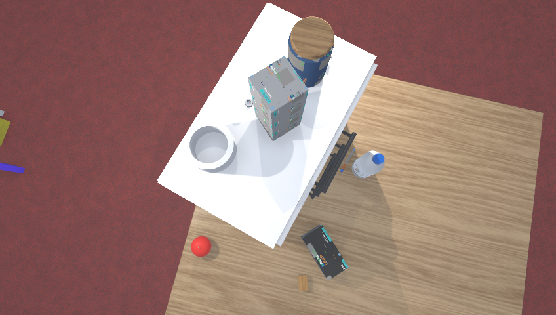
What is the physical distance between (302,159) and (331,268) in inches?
16.96

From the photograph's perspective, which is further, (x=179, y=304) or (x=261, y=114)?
(x=179, y=304)

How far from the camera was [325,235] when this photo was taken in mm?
987

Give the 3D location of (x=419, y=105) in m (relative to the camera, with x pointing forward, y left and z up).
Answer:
(1.135, -0.485, 0.176)

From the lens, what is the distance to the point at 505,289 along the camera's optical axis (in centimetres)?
103.2

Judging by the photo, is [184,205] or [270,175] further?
[184,205]

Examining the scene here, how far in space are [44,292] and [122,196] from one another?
0.67m

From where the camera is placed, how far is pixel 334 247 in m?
0.98

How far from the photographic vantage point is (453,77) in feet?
6.95

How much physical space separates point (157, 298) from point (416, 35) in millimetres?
2264

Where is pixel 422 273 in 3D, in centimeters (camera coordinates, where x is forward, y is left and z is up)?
(103.9, -45.2, -36.4)

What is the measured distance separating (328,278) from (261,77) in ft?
2.21

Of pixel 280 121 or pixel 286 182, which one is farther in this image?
pixel 286 182

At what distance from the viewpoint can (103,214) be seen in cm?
196.4

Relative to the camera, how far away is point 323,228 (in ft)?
3.25

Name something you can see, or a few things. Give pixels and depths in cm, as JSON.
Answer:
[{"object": "block", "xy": [302, 282], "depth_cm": 101.7}, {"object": "bottle", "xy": [368, 164], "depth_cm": 94.8}, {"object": "box", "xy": [324, 252], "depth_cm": 97.8}]

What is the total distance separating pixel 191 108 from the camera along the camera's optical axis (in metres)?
2.08

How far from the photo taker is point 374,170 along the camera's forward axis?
952 mm
